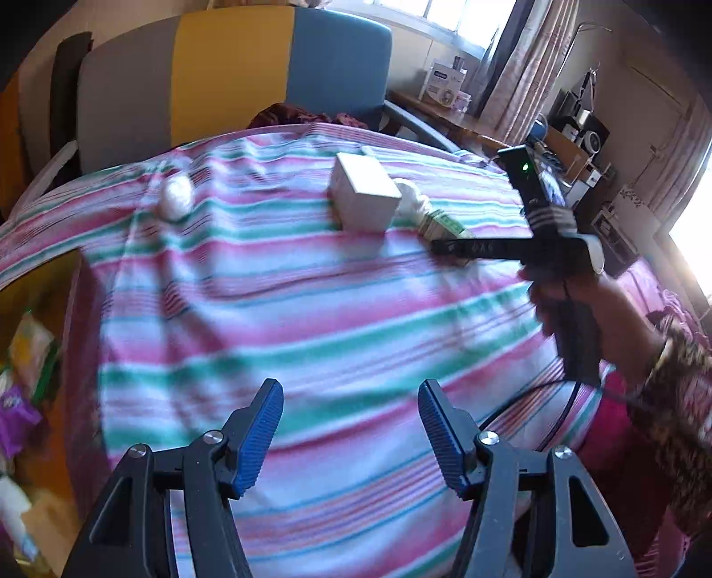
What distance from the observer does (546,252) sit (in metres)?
0.166

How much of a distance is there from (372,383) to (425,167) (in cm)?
43.2

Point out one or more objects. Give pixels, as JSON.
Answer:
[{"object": "cable", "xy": [572, 402]}]

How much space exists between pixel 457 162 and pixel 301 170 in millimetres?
446

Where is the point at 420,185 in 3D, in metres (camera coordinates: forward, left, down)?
(0.397, -0.114, -0.202)

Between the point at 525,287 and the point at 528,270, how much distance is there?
5.95 inches

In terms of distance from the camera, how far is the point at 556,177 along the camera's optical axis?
0.185 m

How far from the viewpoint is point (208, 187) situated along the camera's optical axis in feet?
0.853

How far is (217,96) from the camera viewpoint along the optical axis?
1.880ft

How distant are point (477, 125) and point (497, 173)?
605 mm

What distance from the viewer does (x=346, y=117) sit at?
0.548 m

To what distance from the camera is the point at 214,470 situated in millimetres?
61

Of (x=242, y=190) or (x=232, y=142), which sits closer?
(x=242, y=190)

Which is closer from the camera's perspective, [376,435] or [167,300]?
[376,435]

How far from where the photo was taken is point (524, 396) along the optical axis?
20.8 cm

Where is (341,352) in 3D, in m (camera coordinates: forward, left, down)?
(0.197, 0.006, 0.030)

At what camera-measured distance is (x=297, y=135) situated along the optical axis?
40.5 centimetres

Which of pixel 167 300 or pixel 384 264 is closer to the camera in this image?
pixel 167 300
